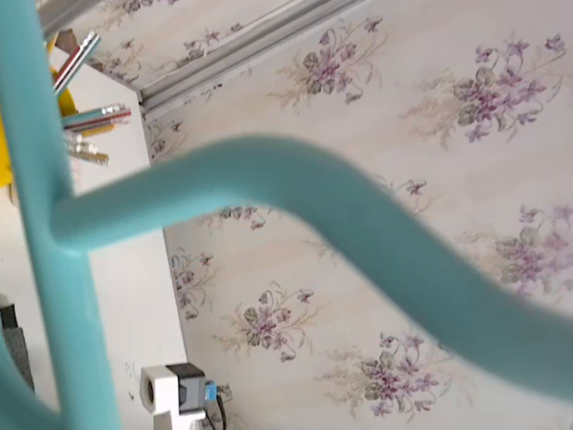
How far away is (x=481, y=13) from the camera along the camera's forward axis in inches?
35.78

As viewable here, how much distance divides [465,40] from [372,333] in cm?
39.5

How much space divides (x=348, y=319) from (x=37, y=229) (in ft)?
2.843

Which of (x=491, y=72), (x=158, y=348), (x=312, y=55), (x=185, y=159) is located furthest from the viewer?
(x=312, y=55)

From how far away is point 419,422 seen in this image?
2.811 feet

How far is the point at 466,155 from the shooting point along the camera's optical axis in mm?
895

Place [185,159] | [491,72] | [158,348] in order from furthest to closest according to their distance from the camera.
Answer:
1. [491,72]
2. [158,348]
3. [185,159]

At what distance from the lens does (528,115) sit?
2.888 ft

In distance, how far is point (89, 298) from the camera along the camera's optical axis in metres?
0.065

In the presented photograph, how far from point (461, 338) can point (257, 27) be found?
956 mm

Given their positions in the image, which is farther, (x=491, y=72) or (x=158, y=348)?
(x=491, y=72)

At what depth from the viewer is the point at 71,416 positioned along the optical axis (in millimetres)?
62

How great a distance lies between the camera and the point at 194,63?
1003mm

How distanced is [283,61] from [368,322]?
0.412m

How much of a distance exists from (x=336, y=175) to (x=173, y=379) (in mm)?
394

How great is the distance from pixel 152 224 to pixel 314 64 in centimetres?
93.1

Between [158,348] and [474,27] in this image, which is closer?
[158,348]

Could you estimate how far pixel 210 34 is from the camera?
0.947m

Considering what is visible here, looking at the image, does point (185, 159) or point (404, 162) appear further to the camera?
point (404, 162)

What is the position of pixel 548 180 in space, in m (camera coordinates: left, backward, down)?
(-0.317, -0.863, -0.030)

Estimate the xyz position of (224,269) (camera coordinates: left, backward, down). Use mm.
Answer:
(109, -973, 87)

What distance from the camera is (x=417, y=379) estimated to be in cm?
86.8

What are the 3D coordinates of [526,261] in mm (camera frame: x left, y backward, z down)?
(-298, -857, 67)
